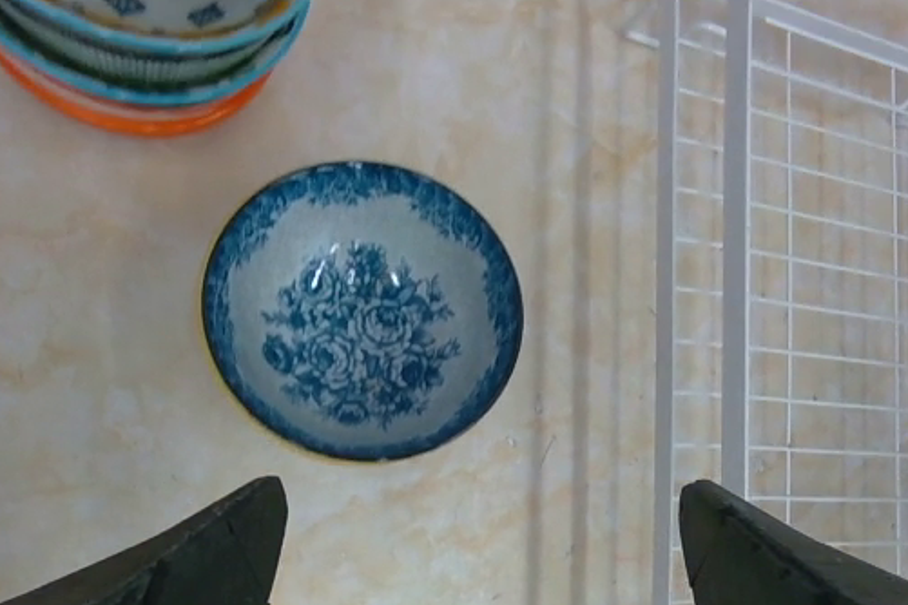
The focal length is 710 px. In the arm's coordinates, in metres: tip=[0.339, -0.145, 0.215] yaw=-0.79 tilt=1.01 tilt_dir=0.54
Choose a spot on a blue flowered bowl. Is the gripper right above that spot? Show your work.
Blue flowered bowl: at (363, 297)
Spot straight below the gripper: (337, 488)
Error right in the picture: about 0.003 m
Error up in the picture: about 0.083 m
Picture right, in the arm's axes = (cos(yaw), sin(yaw)) = (cos(-0.79), sin(-0.79)) = (0.704, -0.710)
Picture up, in the arm's axes = (-sin(yaw), cos(yaw)) = (0.710, 0.704)
Move = error right * picture right + error up * picture up = 0.003 * (0.704, -0.710) + 0.083 * (0.710, 0.704) = (0.061, 0.056) m
Target = tip + move = (0.339, -0.145) + (0.061, 0.056) = (0.400, -0.089) m
Distance to move = sqrt(0.061^2 + 0.056^2) = 0.083 m
Lined up (within 0.02 m)? 0.083 >= 0.02, so no
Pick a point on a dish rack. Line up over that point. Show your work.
Dish rack: at (834, 384)
Spot straight below the gripper: (337, 488)
Error right in the picture: about 0.320 m
Error up in the picture: about 0.064 m
Picture right, in the arm's axes = (cos(yaw), sin(yaw)) = (cos(-0.79), sin(-0.79)) = (0.704, -0.710)
Picture up, in the arm's axes = (-sin(yaw), cos(yaw)) = (0.710, 0.704)
Move = error right * picture right + error up * picture up = 0.320 * (0.704, -0.710) + 0.064 * (0.710, 0.704) = (0.271, -0.182) m
Target = tip + move = (0.339, -0.145) + (0.271, -0.182) = (0.610, -0.327) m
Distance to move = sqrt(0.271^2 + (-0.182)^2) = 0.326 m
Lined up before moving (within 0.02 m)? 0.326 >= 0.02, so no
